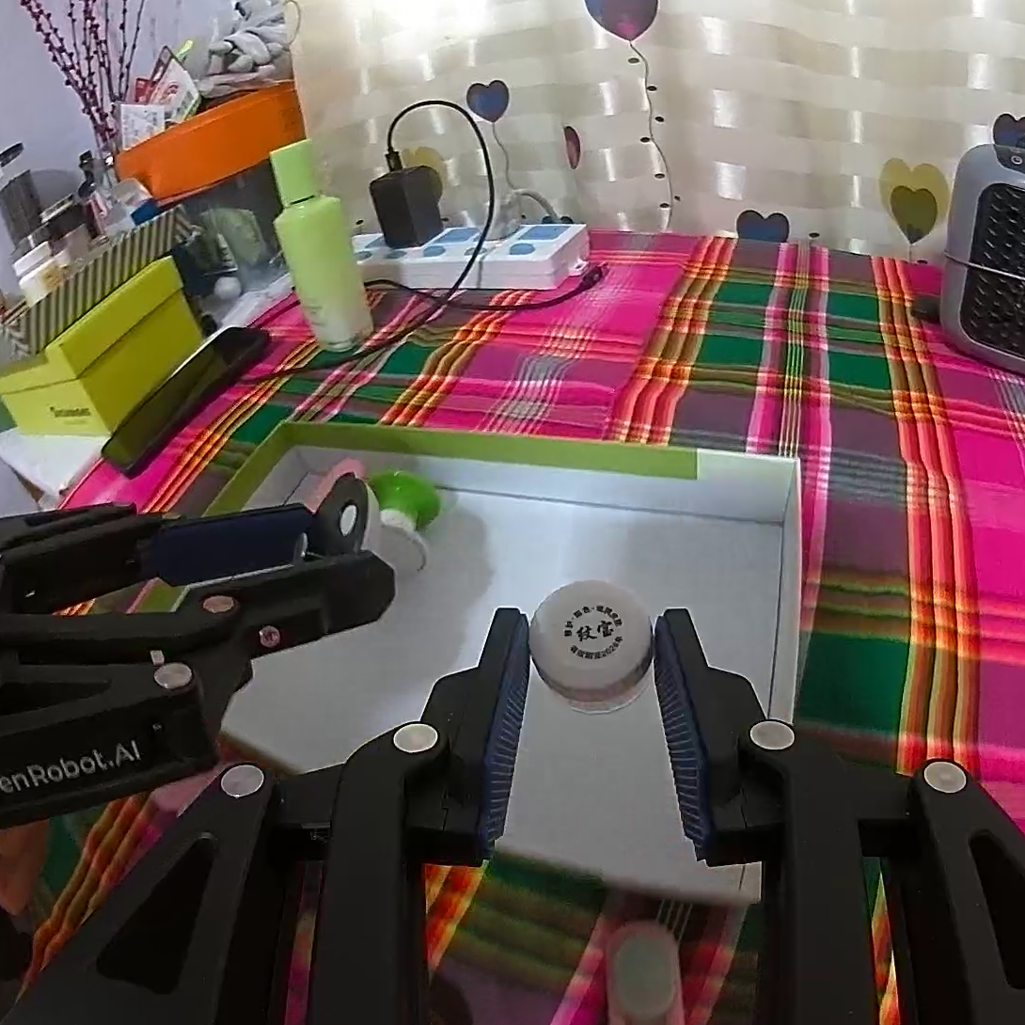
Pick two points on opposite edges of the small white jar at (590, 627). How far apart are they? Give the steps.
Actual size ≈ 2.9 cm
Endpoints: (590, 580), (590, 710)
Size in pixels = 710 − 580 = 130 px
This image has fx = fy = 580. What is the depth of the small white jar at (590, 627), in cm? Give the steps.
Distance from the camera = focal length × actual size ÷ size in pixels = 580 × 2.9 ÷ 130 = 12.9 cm
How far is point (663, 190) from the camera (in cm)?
46.6
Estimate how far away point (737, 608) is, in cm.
19.6
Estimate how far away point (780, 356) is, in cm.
30.8
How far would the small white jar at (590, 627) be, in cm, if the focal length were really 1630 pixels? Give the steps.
Distance from the camera = focal length × actual size ÷ size in pixels = 1630 × 2.9 ÷ 130 = 36.4 cm
